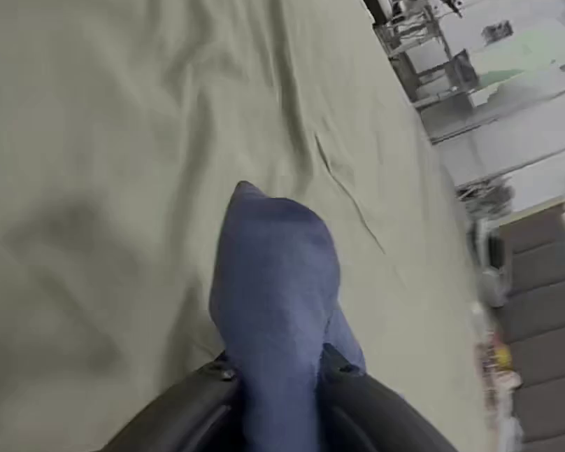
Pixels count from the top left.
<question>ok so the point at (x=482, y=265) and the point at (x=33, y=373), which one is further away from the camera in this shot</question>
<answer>point at (x=482, y=265)</answer>
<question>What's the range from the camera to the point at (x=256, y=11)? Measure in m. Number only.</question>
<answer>0.343</answer>
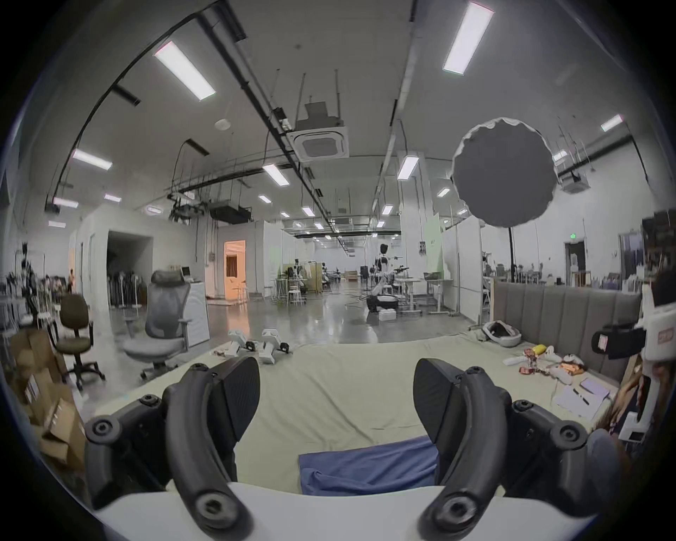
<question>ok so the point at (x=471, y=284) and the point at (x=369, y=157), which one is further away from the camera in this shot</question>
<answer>point at (x=369, y=157)</answer>
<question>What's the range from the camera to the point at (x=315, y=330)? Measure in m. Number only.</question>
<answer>3.374</answer>
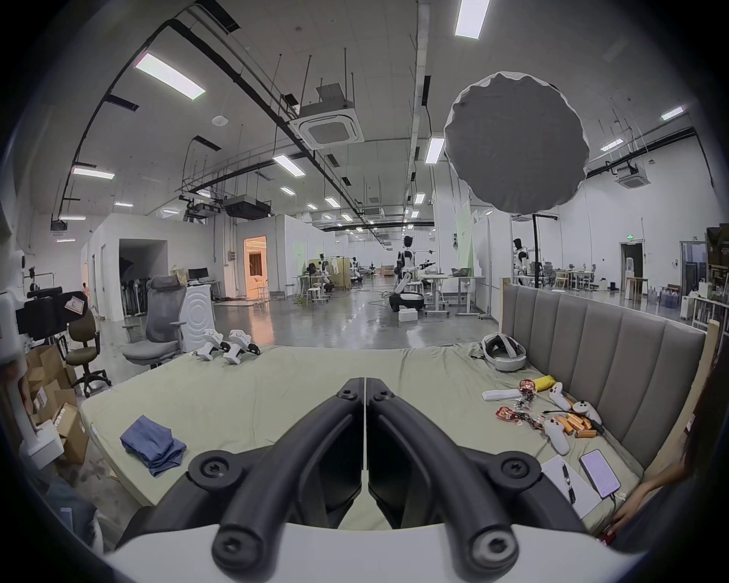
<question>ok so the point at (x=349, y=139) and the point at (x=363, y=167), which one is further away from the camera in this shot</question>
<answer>point at (x=363, y=167)</answer>
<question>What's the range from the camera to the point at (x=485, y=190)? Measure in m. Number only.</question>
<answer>1.064</answer>
